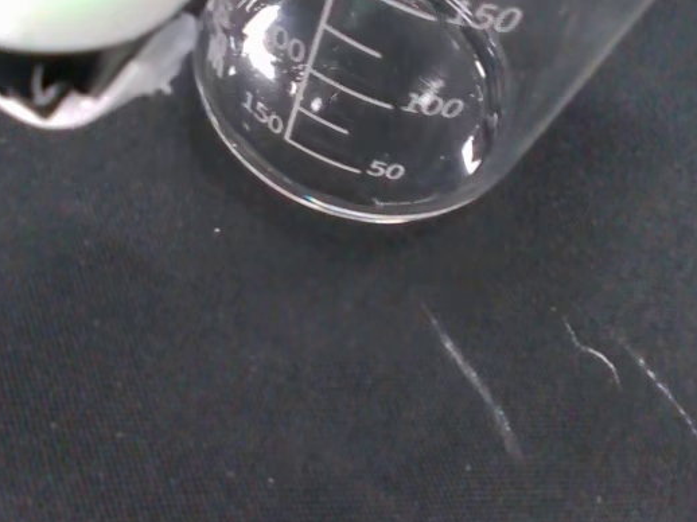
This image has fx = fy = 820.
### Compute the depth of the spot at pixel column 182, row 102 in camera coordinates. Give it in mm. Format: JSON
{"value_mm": 143}

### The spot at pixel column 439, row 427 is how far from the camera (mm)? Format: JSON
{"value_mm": 130}

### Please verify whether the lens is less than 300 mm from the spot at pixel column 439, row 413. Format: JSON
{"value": true}

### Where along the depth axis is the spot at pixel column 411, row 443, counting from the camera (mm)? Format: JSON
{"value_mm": 128}

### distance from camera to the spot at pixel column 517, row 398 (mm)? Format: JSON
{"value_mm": 135}

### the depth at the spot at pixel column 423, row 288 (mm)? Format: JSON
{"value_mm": 139}

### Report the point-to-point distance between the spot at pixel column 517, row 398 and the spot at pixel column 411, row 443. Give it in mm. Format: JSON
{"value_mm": 20}

